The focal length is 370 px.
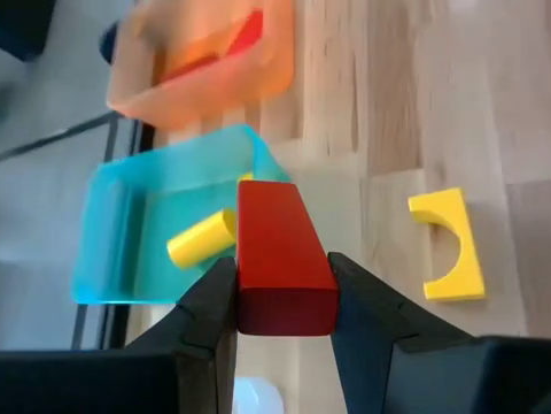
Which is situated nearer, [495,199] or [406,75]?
[495,199]

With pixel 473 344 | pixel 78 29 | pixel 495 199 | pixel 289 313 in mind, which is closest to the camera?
pixel 473 344

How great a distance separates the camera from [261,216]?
126mm

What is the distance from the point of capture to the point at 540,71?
241 mm

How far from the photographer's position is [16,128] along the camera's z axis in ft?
8.459

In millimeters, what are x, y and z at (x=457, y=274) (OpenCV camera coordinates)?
(97, 36, 205)

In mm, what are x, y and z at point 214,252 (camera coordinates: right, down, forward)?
(-52, 38, 311)

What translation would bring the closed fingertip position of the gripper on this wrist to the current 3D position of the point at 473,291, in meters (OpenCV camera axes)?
(0.100, 0.024, 0.089)

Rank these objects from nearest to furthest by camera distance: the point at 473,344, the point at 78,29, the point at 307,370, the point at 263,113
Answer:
the point at 473,344, the point at 307,370, the point at 263,113, the point at 78,29

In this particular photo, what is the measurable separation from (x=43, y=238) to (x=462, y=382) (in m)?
2.355

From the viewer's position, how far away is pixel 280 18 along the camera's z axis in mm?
308

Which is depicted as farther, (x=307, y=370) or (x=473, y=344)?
(x=307, y=370)

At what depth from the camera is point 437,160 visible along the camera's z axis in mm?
256

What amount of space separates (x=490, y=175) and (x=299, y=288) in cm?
19.8

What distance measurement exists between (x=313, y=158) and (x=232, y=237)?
9.2 cm

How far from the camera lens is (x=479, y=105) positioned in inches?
9.98

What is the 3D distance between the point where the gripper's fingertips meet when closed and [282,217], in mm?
23

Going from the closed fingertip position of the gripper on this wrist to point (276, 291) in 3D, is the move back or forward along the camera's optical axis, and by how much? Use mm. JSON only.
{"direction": "back", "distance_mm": 21}

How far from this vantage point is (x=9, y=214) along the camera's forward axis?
226.3cm

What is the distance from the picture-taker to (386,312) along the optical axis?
0.073 metres

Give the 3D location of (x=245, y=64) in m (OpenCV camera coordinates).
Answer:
(-0.025, -0.113, 0.296)

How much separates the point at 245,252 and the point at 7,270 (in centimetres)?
257.3

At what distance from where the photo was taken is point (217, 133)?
0.273 metres

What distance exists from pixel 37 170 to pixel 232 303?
264.6cm

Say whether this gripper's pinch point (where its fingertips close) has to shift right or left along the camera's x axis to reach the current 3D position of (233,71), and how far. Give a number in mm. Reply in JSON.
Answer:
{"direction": "left", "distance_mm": 37}

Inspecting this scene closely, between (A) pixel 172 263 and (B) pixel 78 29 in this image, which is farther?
(B) pixel 78 29

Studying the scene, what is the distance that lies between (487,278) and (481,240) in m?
0.022
